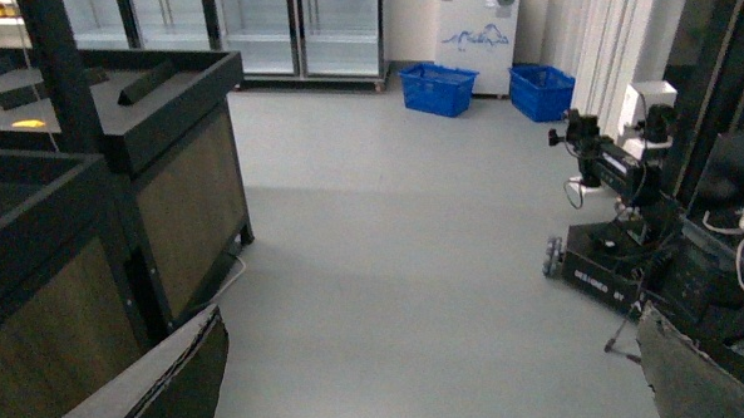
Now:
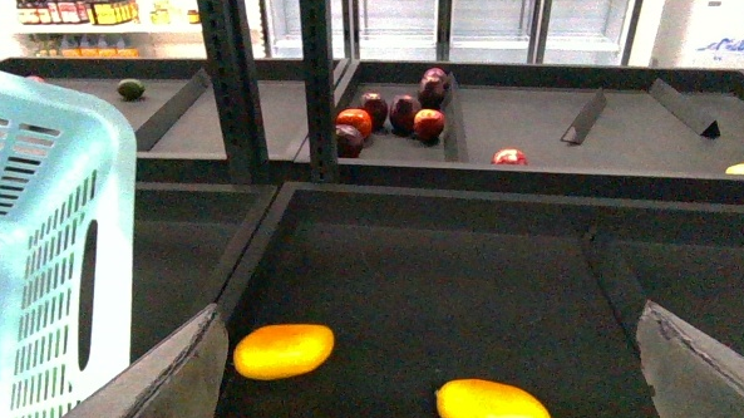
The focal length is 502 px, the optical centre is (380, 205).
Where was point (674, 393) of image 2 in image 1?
on the gripper
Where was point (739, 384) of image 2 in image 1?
on the gripper
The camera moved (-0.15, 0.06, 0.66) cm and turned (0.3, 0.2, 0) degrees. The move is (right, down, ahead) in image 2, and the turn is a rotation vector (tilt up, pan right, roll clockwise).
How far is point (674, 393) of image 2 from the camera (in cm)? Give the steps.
Match in image 1: it moves with the camera, so can't triangulate
Depth ≈ 8.8 cm
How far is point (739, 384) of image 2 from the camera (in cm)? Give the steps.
Match in image 1: it moves with the camera, so can't triangulate
Depth ≈ 7.4 cm
